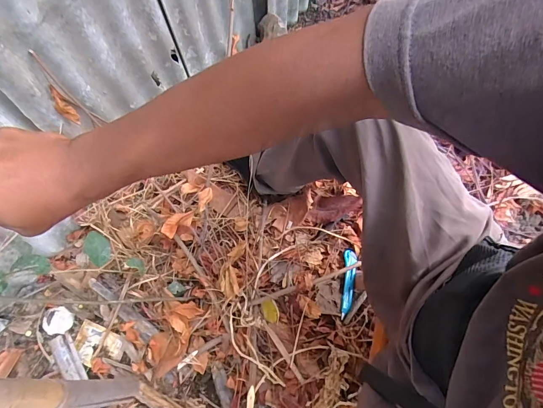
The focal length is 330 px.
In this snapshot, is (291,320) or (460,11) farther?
(291,320)

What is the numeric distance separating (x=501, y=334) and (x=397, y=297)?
0.632ft

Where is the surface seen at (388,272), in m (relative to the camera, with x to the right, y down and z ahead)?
(0.180, 0.105, 0.512)

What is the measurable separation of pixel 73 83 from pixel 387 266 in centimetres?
63.8

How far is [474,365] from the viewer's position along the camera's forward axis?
326 millimetres

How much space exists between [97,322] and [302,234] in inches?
19.19

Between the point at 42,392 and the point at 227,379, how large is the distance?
36.3 cm

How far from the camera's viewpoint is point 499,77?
16.1 cm

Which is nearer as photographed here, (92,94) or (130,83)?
(92,94)

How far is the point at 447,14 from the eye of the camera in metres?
0.17

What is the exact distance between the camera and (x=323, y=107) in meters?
0.21

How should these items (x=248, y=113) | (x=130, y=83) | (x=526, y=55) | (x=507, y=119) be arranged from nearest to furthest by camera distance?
(x=526, y=55)
(x=507, y=119)
(x=248, y=113)
(x=130, y=83)

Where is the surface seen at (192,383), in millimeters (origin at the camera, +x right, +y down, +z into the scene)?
(-165, 374, 695)

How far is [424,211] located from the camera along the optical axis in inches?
17.81

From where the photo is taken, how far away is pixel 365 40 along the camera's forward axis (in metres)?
0.18

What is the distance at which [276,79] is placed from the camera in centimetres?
20.0

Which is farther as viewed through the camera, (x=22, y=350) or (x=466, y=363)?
(x=22, y=350)

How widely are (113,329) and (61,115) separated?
0.44 m

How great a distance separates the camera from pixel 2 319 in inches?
27.41

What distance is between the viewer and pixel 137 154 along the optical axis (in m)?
0.25

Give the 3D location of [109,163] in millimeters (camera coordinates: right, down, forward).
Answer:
(-124, -31, 254)

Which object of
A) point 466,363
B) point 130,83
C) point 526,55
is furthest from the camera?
point 130,83

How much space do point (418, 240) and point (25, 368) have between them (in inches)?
31.10
